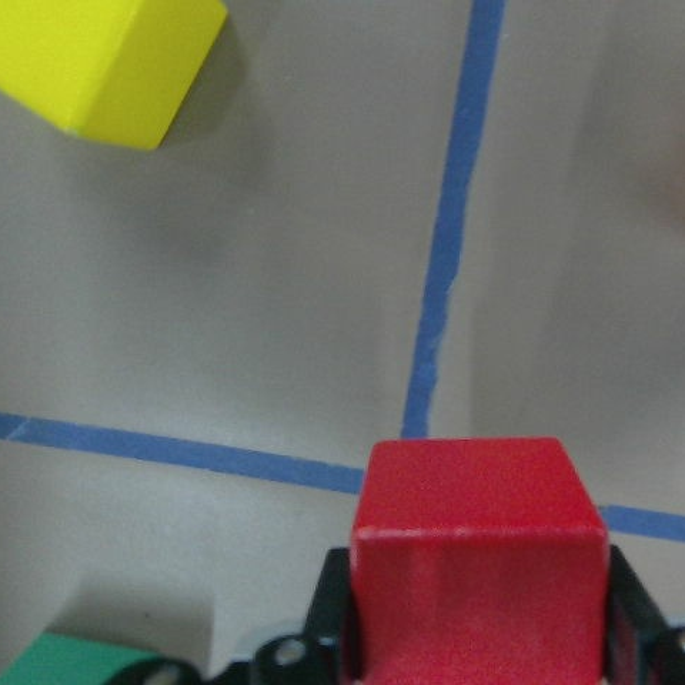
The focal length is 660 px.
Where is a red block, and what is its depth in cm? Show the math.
Pixel: (481, 555)
Edges: (351, 561), (607, 561)
Span in the image = 607 - 351 = 256 px
Real span ≈ 5.0 cm
Depth = focal length * real span / span in the image = 660 * 5.0 / 256 = 12.9 cm
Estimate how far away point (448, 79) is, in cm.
20.4
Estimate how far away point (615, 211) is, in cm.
21.0
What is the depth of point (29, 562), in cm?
24.5
